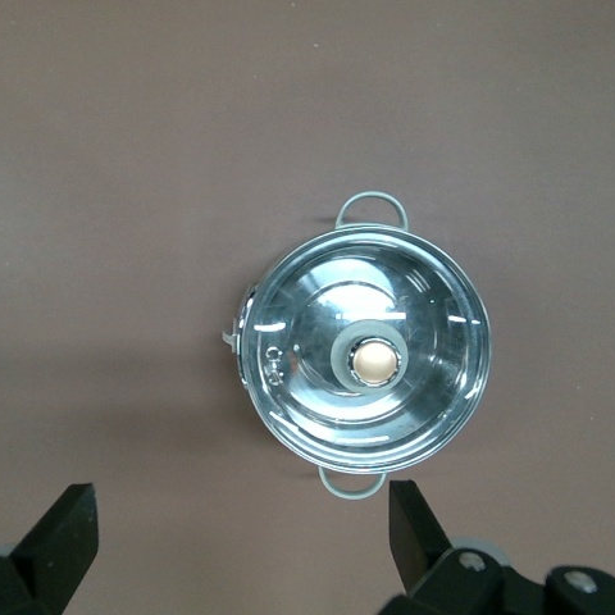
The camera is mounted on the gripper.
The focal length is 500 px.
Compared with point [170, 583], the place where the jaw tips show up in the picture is higher.
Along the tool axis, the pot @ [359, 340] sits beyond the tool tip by 0.275 m.
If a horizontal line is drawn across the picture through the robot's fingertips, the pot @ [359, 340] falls above it.
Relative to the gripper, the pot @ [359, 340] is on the right.
